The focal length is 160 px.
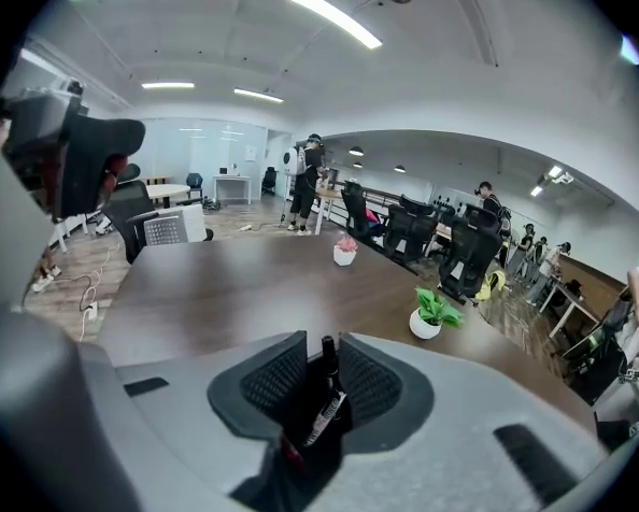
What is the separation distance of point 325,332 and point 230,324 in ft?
0.532

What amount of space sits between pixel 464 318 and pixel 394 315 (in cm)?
24.3

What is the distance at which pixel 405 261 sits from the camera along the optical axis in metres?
1.787

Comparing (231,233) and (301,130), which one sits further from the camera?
(301,130)

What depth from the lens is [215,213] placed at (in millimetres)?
3212

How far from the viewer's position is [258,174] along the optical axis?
4.911m

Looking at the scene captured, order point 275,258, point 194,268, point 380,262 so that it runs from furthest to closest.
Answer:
point 380,262 > point 275,258 > point 194,268

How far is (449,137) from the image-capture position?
1728mm

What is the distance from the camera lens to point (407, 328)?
301 mm

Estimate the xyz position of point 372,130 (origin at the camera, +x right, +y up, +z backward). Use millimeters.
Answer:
(1049, 2486, -2639)

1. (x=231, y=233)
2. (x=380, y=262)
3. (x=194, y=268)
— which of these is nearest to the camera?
(x=194, y=268)

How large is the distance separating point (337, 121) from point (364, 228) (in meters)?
3.203

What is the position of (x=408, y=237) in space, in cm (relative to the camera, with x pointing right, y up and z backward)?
(96.4, 20.3, -162.1)

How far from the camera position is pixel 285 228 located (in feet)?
9.850

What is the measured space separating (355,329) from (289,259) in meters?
0.273

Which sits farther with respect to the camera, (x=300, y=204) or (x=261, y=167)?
(x=261, y=167)

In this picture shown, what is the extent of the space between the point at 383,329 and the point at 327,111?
515.3 centimetres

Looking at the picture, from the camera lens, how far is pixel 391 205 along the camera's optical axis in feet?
5.285

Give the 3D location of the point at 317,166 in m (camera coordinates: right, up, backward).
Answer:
(-0.028, 1.351, -2.246)

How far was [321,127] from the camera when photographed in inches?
151.36

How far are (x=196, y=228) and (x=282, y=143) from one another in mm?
6000

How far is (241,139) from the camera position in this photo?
13.337 ft

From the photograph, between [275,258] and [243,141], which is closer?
[275,258]
